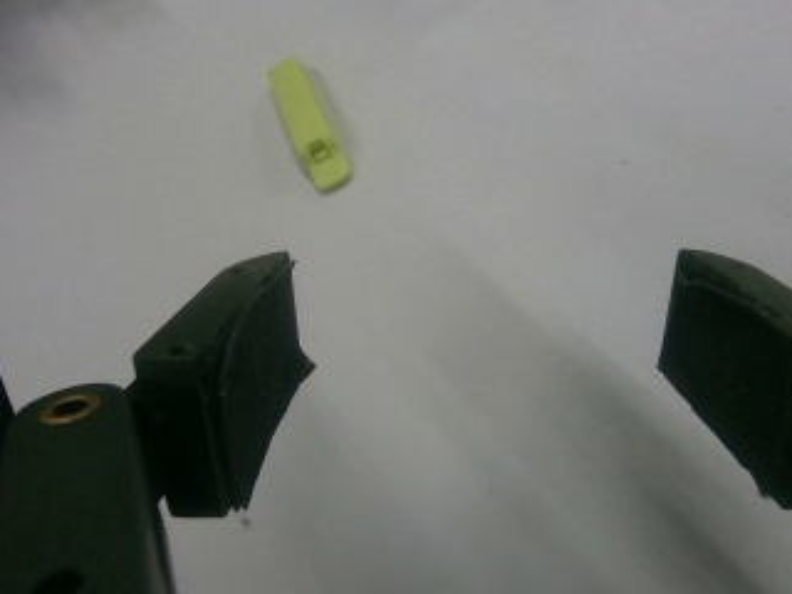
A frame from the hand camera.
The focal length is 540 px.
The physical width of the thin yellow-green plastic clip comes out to 0.5 in.
